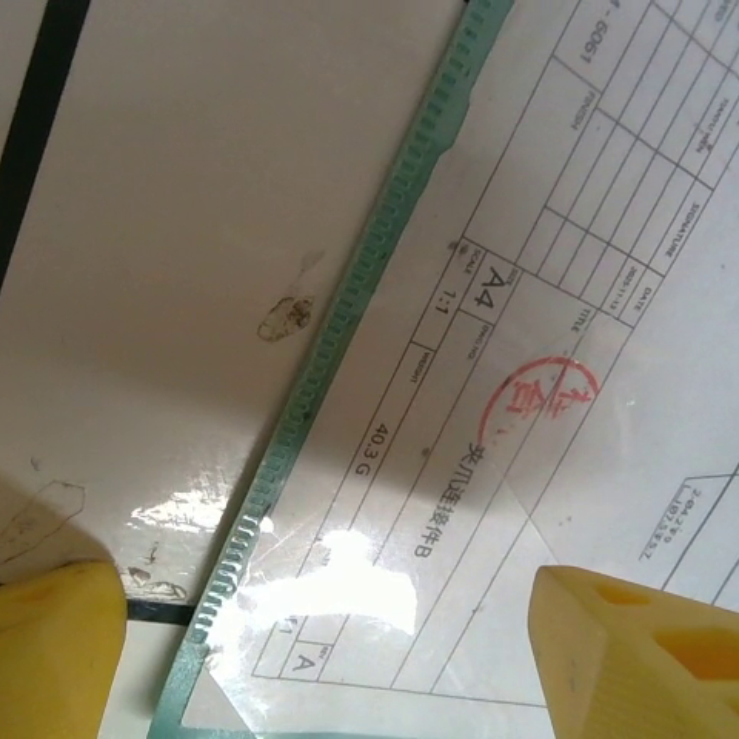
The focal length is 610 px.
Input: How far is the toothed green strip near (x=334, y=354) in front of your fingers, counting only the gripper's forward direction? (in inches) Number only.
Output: 0.5
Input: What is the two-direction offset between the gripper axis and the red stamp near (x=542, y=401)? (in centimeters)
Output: 3.7 right, then 2.2 up
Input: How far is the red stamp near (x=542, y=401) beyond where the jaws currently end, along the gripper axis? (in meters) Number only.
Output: 0.023
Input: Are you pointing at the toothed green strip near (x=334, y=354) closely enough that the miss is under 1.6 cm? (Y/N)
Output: N
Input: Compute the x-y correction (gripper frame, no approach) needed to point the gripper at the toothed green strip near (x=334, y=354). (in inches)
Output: 0.1 right, then 1.4 up
